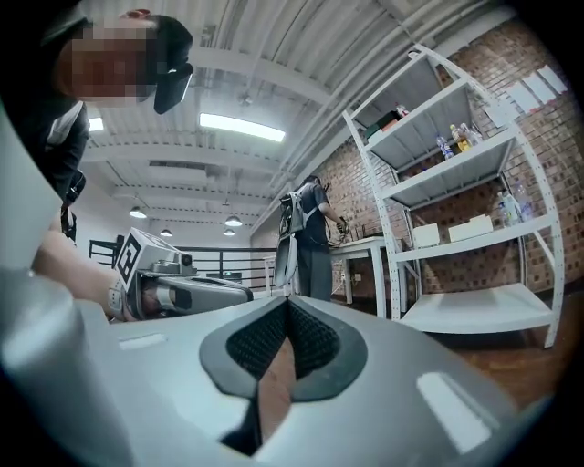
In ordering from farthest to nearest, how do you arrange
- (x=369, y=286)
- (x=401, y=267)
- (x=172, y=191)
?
(x=172, y=191) > (x=369, y=286) > (x=401, y=267)

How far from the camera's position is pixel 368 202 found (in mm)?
1518

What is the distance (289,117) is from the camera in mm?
1864

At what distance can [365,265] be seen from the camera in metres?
1.475

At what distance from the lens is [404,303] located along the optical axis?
0.972m

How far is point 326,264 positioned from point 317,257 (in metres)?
0.090

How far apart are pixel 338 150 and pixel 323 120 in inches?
19.91

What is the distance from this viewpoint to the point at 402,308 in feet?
3.200

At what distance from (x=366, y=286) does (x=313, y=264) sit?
882mm

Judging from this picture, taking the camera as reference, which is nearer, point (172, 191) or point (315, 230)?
point (315, 230)

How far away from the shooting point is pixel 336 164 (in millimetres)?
1959

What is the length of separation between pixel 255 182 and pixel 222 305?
3.709m

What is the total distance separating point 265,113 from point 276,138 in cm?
60.8

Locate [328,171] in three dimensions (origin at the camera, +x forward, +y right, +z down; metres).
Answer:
(2.107, 0.596, -0.967)

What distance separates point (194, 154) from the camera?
2.030 meters

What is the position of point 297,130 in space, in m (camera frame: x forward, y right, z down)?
(2.135, 0.082, -1.785)

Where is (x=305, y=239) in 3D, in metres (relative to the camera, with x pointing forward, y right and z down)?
(1.094, 0.103, 0.066)

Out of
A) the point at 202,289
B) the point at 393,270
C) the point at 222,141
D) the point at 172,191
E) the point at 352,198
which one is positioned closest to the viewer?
the point at 202,289

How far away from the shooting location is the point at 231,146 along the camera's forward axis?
226.4cm

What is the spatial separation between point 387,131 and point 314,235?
0.943 metres

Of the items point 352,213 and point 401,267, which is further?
point 352,213

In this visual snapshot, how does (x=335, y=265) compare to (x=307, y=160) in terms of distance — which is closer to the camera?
(x=335, y=265)

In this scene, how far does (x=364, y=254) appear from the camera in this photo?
1.034m
